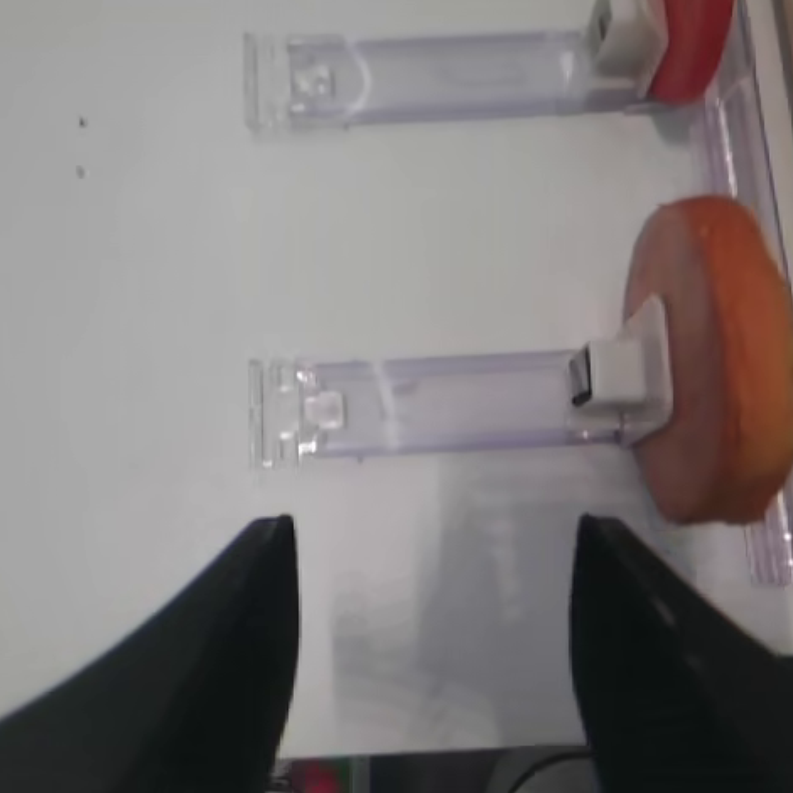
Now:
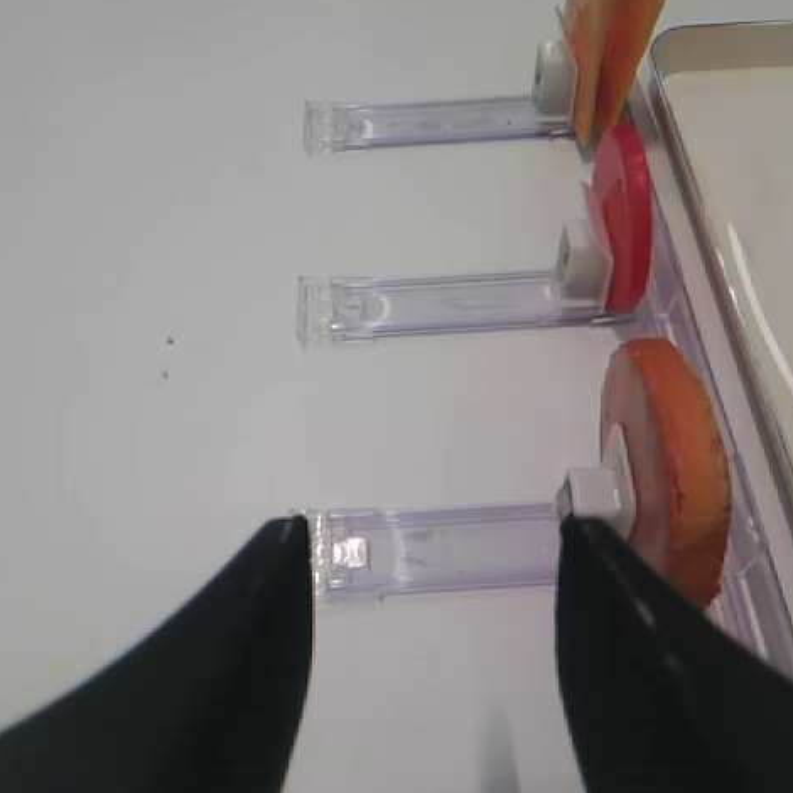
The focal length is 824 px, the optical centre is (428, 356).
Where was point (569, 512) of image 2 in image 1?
[585, 389]
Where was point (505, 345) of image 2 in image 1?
[514, 139]
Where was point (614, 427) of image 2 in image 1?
[653, 299]
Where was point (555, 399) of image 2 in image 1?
[573, 217]
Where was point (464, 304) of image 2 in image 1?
[464, 77]
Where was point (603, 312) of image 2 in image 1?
[642, 98]
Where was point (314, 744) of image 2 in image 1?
hidden
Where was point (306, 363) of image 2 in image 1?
[261, 159]
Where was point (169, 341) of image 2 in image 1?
[80, 123]
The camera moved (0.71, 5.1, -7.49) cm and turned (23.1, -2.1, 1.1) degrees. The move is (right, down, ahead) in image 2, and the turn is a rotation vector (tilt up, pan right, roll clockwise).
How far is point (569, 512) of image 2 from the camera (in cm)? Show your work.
Same point in image 1: (585, 389)
Lens distortion: small
Corrected for the turn = (585, 389) rotated by (-23.1, 2.1, -1.1) degrees = (639, 745)
Disparity in y = 745 − 512 = 233 px
Pixels from centre = 745 − 356 = 389 px
Depth = (focal length × move down − pixels from centre × move ahead) / disparity = (824 × 5.1 − 389 × (-7.49)) / 233 = (4202.4 − (-2913.61)) / 233 = 7116.01 / 233 = 30.5 cm
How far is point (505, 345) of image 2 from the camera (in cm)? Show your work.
Same point in image 1: (514, 139)
Lens distortion: small
Corrected for the turn = (514, 139) rotated by (-23.1, 2.1, -1.1) degrees = (542, 475)
Disparity in y = 475 − 345 = 130 px
Pixels from centre = 475 − 356 = 119 px
Depth = (focal length × move down − pixels from centre × move ahead) / disparity = (824 × 5.1 − 119 × (-7.49)) / 130 = (4202.4 − (-891.31)) / 130 = 5093.71 / 130 = 39.2 cm
